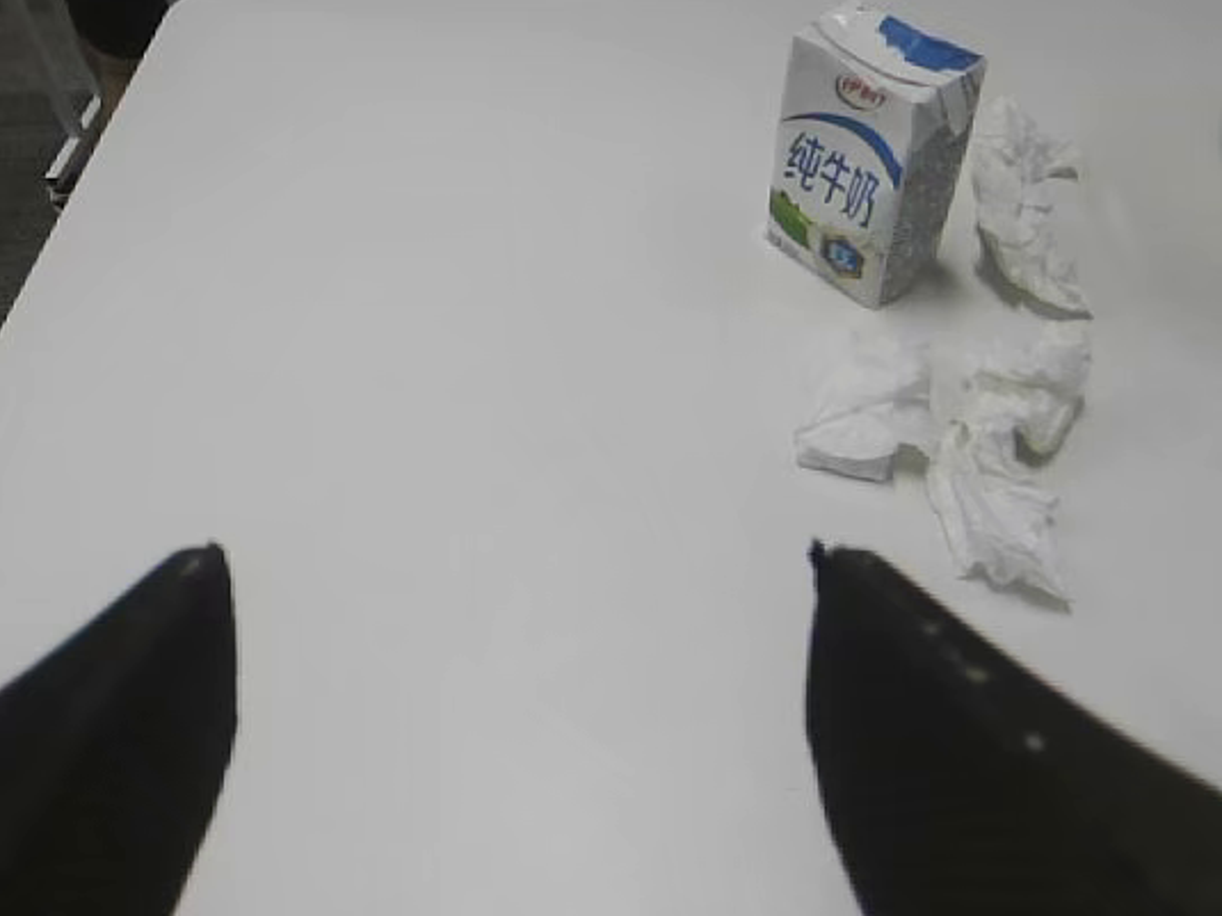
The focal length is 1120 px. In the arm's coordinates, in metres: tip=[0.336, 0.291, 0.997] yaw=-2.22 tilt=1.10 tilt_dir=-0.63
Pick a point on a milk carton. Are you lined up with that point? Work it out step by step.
Milk carton: at (869, 161)
Where the gripper would land if lowered vertically: below the picture
Offset right in the picture ≈ 0.138 m
Offset up in the picture ≈ 0.296 m
Picture right, in the arm's axes = (cos(yaw), sin(yaw)) = (cos(-2.22), sin(-2.22)) = (-0.605, -0.797)
Picture up, in the arm's axes = (-sin(yaw), cos(yaw)) = (0.797, -0.605)
Move = offset right * picture right + offset up * picture up = 0.138 * (-0.605, -0.797) + 0.296 * (0.797, -0.605) = (0.152, -0.289) m
Target = tip + move = (0.336, 0.291) + (0.152, -0.289) = (0.488, 0.002) m
Length of the move = sqrt(0.152^2 + (-0.289)^2) = 0.327 m
Lined up (within 0.02 m)? 0.327 >= 0.02, so no
